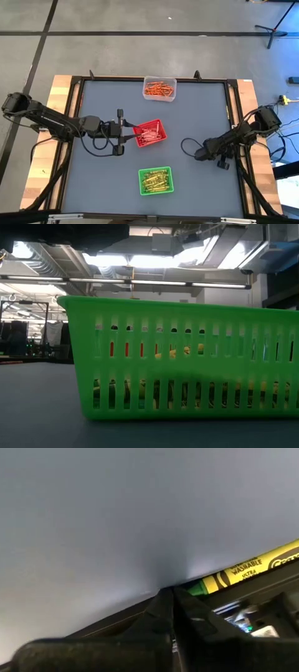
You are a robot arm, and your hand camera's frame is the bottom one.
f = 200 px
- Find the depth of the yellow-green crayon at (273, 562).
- Around 3.9 inches.
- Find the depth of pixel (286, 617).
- Around 3.5 inches.
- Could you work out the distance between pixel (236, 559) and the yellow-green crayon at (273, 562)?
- Around 0.7 inches.
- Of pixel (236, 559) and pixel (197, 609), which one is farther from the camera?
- Pixel (236, 559).
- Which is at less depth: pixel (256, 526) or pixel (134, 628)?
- Pixel (134, 628).
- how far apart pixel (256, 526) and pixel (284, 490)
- Around 0.7 inches.
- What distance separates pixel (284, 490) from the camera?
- Around 2.7 inches.
